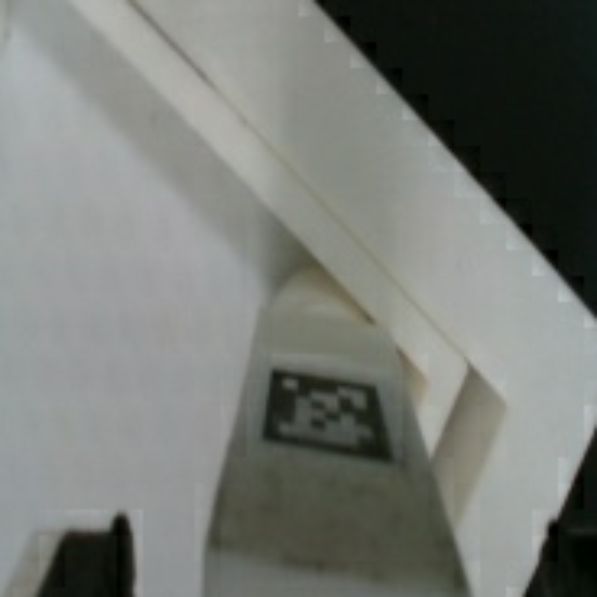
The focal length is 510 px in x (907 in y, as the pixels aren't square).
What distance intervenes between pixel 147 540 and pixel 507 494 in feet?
0.344

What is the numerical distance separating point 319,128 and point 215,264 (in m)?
0.046

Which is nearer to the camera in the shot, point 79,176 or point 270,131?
point 270,131

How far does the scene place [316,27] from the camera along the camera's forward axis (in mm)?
113

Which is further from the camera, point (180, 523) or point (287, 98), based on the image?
point (180, 523)

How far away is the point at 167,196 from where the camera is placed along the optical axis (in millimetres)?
146

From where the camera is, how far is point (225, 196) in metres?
0.145

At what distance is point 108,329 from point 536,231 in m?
0.125

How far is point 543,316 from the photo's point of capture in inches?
4.75

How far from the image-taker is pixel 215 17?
0.373 feet

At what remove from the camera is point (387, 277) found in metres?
0.120

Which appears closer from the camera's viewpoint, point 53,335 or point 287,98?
point 287,98

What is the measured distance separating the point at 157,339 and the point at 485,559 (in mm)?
96

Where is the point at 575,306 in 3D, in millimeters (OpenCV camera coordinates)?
(65, 1, 120)

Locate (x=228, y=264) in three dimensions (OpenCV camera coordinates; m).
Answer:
(-0.020, -0.006, 0.148)

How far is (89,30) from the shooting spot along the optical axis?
14.0 cm

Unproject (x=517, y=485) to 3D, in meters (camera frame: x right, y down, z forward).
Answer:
(0.054, 0.026, 0.126)

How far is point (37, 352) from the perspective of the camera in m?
0.153

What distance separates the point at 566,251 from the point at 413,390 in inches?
2.25

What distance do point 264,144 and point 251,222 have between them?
30 millimetres

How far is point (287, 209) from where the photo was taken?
119 mm
